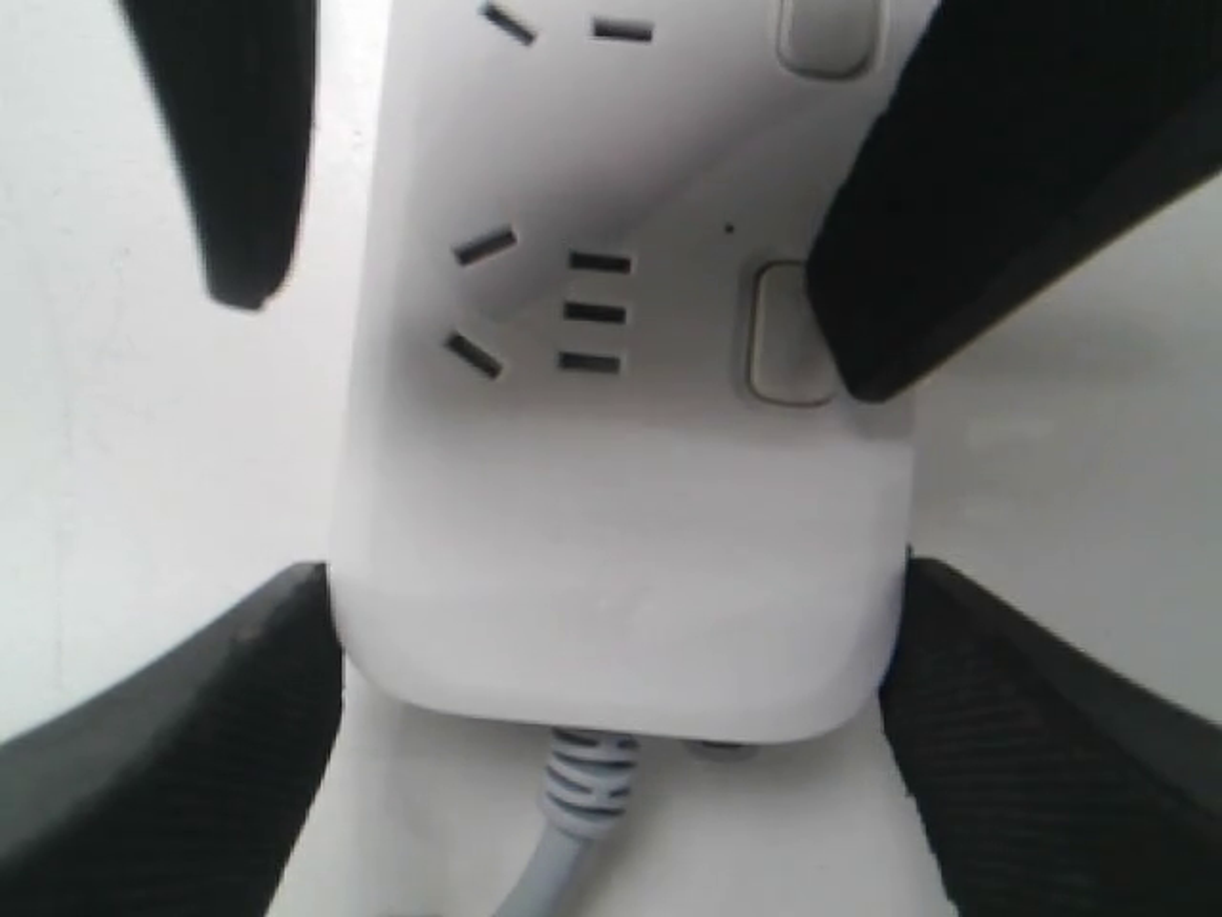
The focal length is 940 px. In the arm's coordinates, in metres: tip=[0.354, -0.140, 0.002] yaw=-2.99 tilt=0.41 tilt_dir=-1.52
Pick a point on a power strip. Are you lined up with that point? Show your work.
Power strip: pixel (621, 511)
Where the gripper would land: (620, 667)
Gap right in the image ≈ 0.000 m
Gap up in the image ≈ 0.020 m
Image right, in the arm's axes = (cos(yaw), sin(yaw)) = (cos(-2.99), sin(-2.99)) = (-0.989, -0.151)
Image up, in the arm's axes = (-sin(yaw), cos(yaw)) = (0.151, -0.989)
Move = gap right · image right + gap up · image up = 0.000 · (-0.989, -0.151) + 0.020 · (0.151, -0.989) = (0.003, -0.020) m
New position = tip + move = (0.354, -0.140) + (0.003, -0.020) = (0.357, -0.160) m
Distance to move = √(0.003² + (-0.020)²) = 0.02022 m
Lined up (within 0.02 m)? 0.02022 ≥ 0.02, so no
